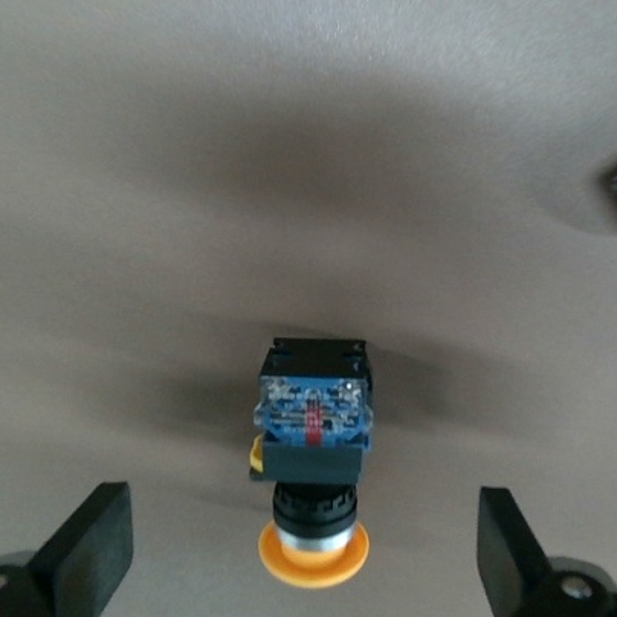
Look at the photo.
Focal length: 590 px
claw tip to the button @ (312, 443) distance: 24 mm.
